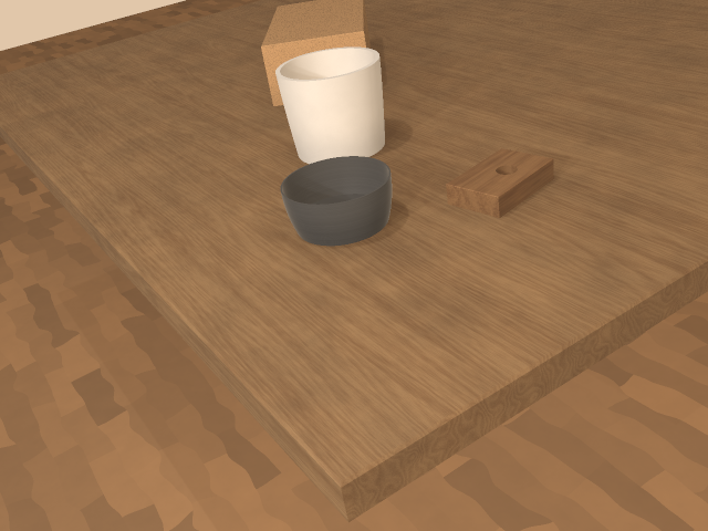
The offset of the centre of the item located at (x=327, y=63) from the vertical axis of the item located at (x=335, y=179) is 6.5 inches.
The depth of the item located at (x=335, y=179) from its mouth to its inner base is 1.3 inches.
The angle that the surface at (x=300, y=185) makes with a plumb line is 6°.
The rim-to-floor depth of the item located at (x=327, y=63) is 3.3 inches.
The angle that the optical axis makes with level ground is 30°.
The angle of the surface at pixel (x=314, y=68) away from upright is 3°.
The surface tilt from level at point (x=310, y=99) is 87°.
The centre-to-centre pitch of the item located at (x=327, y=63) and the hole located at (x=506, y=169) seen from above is 8.0 inches.
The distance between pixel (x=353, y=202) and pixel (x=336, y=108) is 6.3 inches.
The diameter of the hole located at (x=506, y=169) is 0.7 inches.
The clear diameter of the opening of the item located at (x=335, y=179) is 3.4 inches.
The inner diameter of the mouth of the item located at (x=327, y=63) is 3.6 inches.
